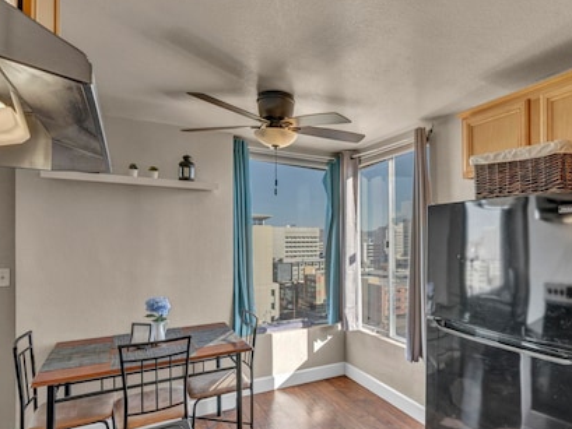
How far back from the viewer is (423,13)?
5.13 feet

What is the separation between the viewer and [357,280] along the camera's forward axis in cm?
397

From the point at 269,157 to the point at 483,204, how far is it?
2.62m

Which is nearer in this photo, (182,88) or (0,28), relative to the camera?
(0,28)

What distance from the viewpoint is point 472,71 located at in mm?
2066

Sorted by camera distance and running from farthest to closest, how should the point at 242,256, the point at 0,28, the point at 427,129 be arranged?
1. the point at 242,256
2. the point at 427,129
3. the point at 0,28

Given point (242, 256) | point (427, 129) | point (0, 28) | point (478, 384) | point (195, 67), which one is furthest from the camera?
point (242, 256)

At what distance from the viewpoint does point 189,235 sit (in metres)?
3.43

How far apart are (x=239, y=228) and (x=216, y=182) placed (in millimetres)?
471

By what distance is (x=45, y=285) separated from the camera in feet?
9.80

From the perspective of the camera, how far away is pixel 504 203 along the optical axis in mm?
1514

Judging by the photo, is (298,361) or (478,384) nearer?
(478,384)

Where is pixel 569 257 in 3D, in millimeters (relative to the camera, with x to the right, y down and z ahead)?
(1052, 160, 1259)

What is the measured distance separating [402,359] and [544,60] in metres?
2.59

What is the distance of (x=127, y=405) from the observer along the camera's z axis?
2356 mm

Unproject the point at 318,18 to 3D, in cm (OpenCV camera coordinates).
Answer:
(15, -84, 167)

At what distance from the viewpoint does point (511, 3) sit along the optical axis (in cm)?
145

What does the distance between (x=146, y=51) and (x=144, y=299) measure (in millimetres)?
1983

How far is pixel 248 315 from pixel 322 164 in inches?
71.8

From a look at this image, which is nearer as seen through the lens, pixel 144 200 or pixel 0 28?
pixel 0 28

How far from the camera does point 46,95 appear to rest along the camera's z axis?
0.86m

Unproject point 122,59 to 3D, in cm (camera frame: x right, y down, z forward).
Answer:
(-85, -82, 219)

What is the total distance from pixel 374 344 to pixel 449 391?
6.61 ft
